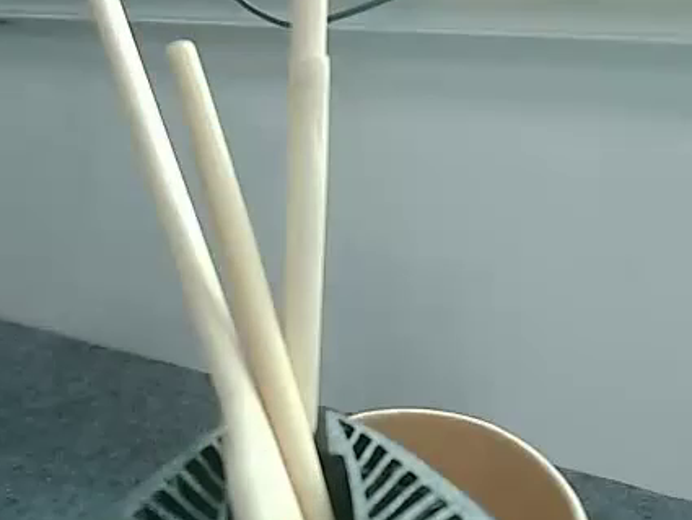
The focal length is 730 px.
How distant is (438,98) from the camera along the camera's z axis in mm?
352

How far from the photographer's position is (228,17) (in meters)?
0.354

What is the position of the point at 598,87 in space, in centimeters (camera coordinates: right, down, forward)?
(10.9, -7.4, 31.8)

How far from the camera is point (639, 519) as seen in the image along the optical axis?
381mm

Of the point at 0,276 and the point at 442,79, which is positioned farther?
the point at 0,276

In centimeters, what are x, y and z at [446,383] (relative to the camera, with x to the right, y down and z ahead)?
(5.9, 7.2, 42.6)

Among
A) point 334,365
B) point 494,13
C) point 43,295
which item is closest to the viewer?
point 494,13

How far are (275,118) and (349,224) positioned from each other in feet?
0.227

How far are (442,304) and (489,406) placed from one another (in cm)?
6.9

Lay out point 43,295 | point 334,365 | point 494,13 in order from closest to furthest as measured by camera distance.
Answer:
point 494,13 < point 334,365 < point 43,295

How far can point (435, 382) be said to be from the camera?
42.9 centimetres

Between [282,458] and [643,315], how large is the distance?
28.8 cm

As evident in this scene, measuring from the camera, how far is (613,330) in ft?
1.198

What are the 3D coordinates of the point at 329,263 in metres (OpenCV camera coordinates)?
(-0.009, 0.002, 0.425)

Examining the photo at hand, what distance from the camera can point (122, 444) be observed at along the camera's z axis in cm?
46.1

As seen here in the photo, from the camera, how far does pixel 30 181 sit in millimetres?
507

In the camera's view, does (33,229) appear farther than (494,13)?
Yes

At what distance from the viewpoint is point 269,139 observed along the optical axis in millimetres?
402

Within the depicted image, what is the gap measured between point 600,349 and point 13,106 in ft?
1.270

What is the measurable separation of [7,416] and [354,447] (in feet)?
1.465

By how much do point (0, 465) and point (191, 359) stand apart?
0.134m

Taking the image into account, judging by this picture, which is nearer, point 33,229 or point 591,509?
point 591,509

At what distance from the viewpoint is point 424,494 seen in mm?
102
